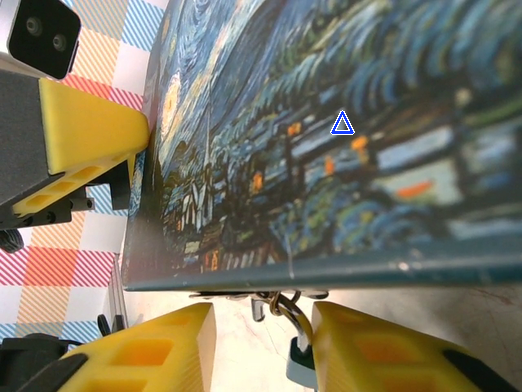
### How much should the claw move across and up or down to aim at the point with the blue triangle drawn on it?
Needs 9 mm to the right and 64 mm up to point at the point with the blue triangle drawn on it.

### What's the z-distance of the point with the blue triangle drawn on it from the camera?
The depth is 37 mm.

